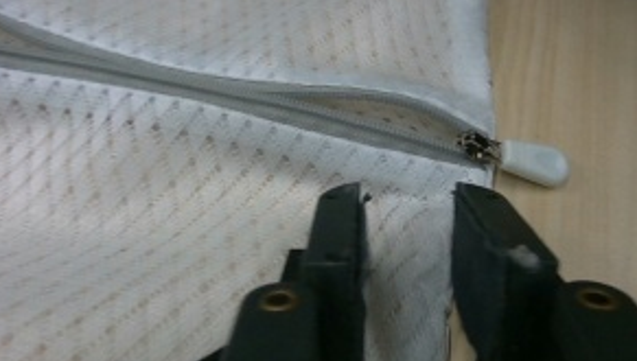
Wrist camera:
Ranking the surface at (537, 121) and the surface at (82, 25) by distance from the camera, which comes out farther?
The surface at (82, 25).
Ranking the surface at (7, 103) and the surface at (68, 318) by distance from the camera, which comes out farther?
The surface at (7, 103).
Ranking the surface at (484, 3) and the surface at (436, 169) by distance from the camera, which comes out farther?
The surface at (484, 3).
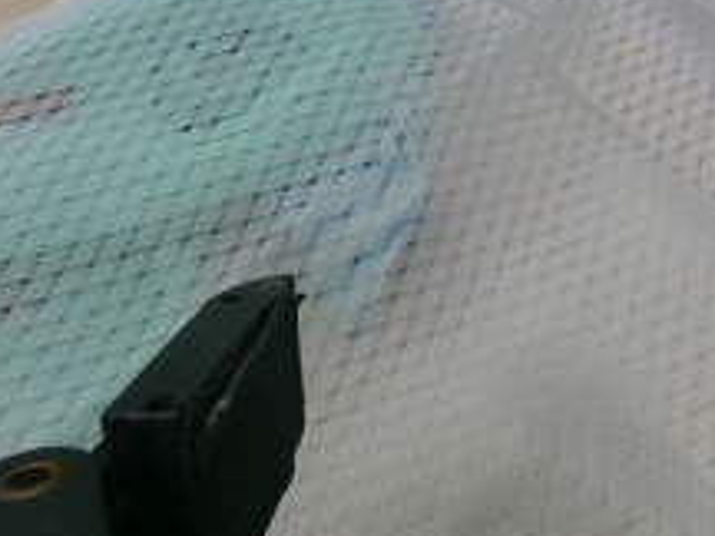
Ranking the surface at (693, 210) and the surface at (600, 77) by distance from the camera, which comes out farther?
The surface at (600, 77).
